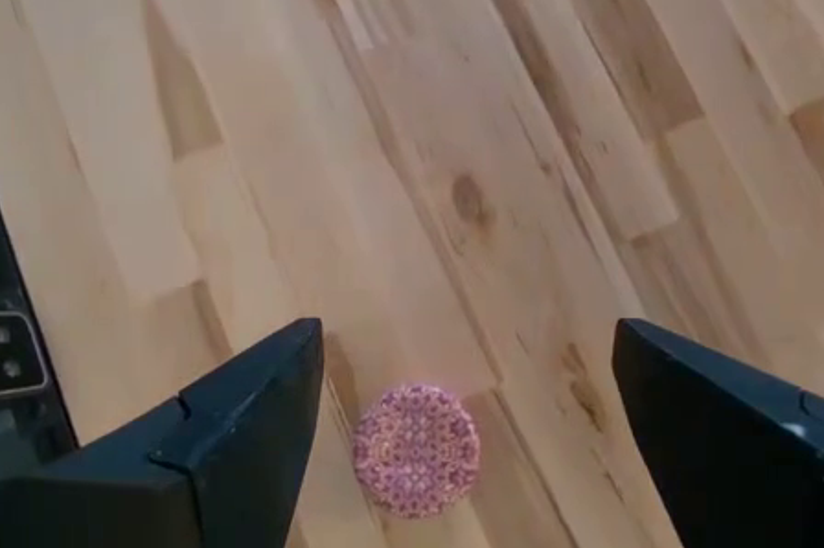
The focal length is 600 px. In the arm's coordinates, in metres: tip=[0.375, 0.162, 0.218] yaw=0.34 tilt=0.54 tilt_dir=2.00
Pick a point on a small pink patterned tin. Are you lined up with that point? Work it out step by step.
Small pink patterned tin: pixel (416, 451)
Going straight down, the gripper lands at: (465, 342)
Error right in the image: about -0.024 m
Error up in the image: about -0.051 m
Image right, in the arm's axes = (cos(yaw), sin(yaw)) = (cos(0.34), sin(0.34)) = (0.943, 0.333)
Image up, in the arm's axes = (-sin(yaw), cos(yaw)) = (-0.333, 0.943)
Move = error right * image right + error up * image up = -0.024 * (0.943, 0.333) + (-0.051) * (-0.333, 0.943) = (-0.006, -0.056) m
Target = tip + move = (0.375, 0.162) + (-0.006, -0.056) = (0.369, 0.106) m
Length of the move = sqrt((-0.006)^2 + (-0.056)^2) = 0.056 m
Lined up (within 0.02 m)? 0.056 >= 0.02, so no
